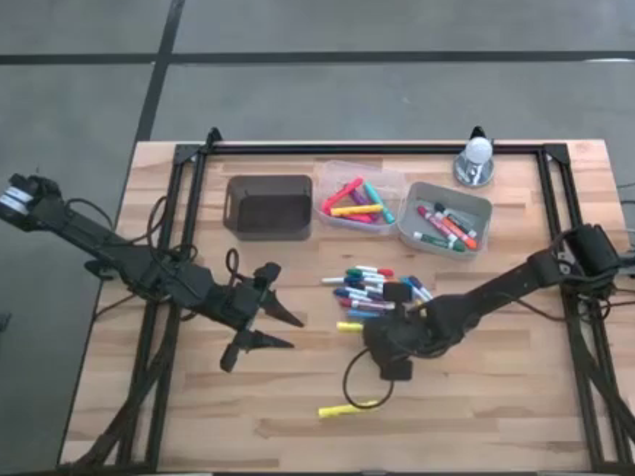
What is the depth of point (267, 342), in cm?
74.4
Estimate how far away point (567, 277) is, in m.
0.662
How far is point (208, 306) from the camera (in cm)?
73.8
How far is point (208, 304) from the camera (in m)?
0.737
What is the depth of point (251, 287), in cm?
71.2
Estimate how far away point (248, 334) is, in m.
0.735
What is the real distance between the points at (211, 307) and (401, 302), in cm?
36.7
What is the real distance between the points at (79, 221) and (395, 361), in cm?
59.6
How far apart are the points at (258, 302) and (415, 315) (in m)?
0.267
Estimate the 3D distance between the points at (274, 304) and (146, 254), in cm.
21.9
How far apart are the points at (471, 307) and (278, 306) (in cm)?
31.3
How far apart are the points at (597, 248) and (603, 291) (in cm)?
27.7
